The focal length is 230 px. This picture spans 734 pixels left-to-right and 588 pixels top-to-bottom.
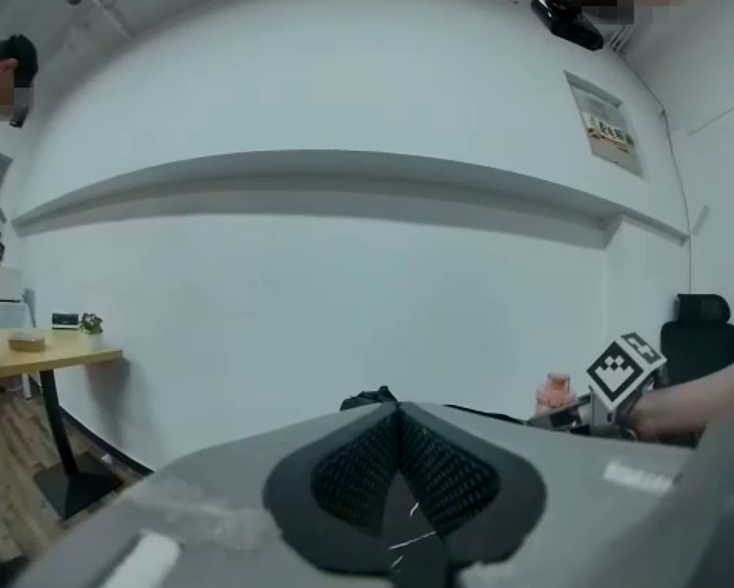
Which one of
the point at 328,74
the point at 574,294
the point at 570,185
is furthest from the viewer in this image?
the point at 574,294

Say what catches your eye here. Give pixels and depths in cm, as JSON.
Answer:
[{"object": "pink bottle", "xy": [556, 391], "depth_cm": 34.7}]

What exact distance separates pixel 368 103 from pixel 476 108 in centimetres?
37.5

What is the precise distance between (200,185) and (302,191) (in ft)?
1.561

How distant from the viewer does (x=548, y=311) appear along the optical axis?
2.391ft

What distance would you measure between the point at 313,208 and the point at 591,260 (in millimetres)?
1159

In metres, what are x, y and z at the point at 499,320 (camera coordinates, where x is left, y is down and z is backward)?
(-0.464, 0.099, -0.739)

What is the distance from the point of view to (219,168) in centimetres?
74.3

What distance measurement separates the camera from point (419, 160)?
640 millimetres

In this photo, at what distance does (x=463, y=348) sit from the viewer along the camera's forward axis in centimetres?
74.2

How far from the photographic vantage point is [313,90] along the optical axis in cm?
64.5

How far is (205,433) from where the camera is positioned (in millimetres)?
778

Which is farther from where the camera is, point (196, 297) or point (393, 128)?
point (196, 297)

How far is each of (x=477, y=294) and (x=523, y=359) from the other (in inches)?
12.09

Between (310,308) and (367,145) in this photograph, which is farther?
(310,308)

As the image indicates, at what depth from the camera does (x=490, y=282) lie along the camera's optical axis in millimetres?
747

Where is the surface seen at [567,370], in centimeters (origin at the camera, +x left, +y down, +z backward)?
(-78.8, 31.6, -71.2)

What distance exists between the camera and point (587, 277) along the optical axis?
722mm
